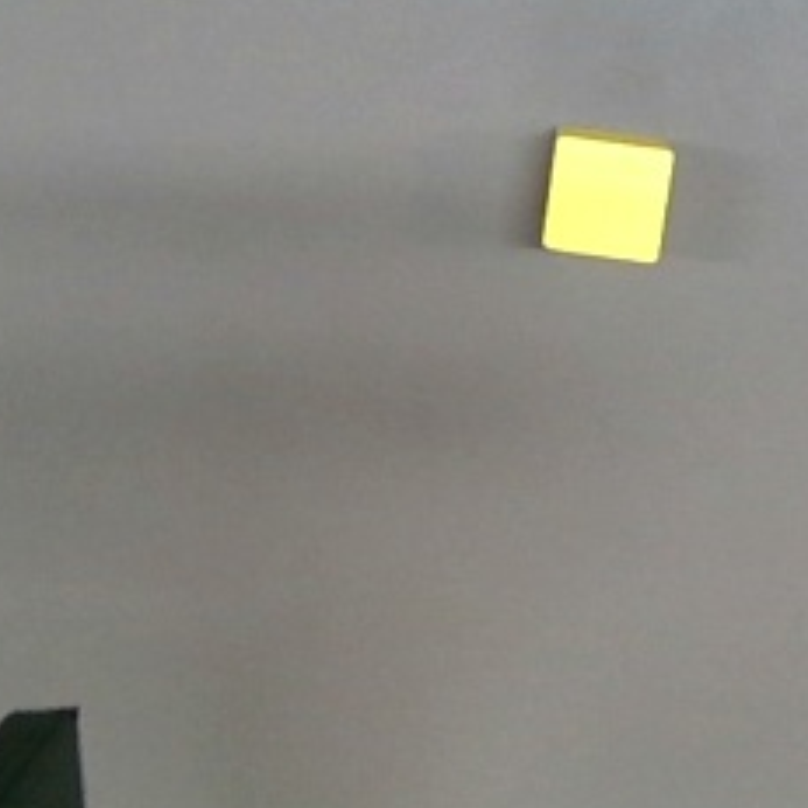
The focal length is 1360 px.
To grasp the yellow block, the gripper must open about 5.5 cm.
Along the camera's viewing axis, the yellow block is 57.3 cm out.
